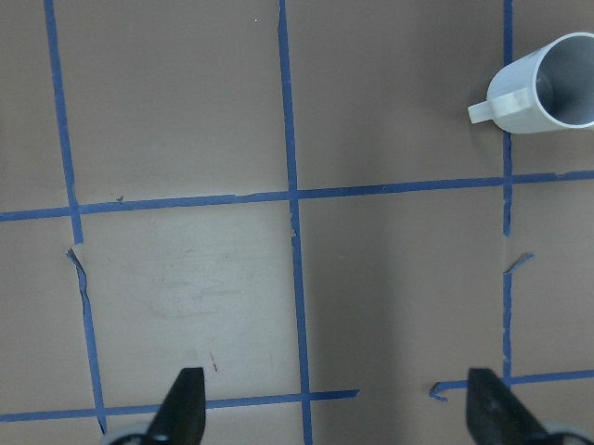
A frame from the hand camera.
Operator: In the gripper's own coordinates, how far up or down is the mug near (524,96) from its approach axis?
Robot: up 146 millimetres
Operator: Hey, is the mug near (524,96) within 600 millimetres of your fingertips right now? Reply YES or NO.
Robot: YES
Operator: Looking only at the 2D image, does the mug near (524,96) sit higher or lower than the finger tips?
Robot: higher
